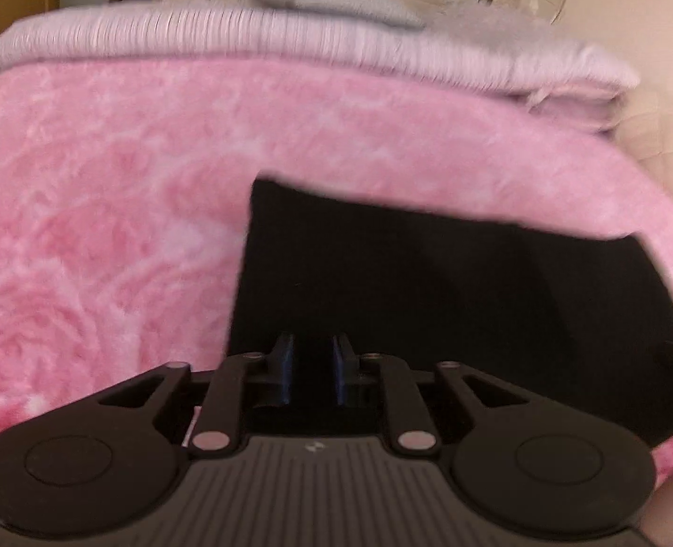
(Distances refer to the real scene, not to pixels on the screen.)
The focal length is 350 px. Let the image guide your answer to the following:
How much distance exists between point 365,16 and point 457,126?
39.8cm

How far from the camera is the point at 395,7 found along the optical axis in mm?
720

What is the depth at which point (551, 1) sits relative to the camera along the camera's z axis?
1172 millimetres

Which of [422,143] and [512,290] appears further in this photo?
[422,143]

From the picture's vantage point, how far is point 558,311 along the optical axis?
0.230 metres

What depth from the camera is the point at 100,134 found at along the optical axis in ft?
1.138

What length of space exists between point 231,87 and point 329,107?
16.8 cm

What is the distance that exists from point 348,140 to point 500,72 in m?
0.584

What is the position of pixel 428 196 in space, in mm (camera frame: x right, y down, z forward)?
(100, -82, 363)

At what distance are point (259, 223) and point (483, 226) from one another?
0.607 ft

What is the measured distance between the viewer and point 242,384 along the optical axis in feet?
0.272

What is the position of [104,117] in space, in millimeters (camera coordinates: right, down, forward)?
(-328, -219, 382)

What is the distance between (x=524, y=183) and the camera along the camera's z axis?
0.451 metres

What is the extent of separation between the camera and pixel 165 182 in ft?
0.966

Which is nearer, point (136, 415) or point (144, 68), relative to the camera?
point (136, 415)

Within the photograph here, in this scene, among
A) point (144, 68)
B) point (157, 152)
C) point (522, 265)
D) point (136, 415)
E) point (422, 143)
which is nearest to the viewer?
point (136, 415)

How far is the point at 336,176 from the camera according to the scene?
1.181ft

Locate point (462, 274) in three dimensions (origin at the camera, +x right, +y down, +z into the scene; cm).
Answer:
(8.9, 0.1, 23.7)

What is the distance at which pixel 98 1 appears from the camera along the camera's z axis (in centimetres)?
186.0

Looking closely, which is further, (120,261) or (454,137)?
(454,137)

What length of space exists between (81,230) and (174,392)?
23.0cm

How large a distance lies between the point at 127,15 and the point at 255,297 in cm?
81.3

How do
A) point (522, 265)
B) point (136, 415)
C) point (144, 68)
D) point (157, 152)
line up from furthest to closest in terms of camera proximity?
1. point (144, 68)
2. point (157, 152)
3. point (522, 265)
4. point (136, 415)
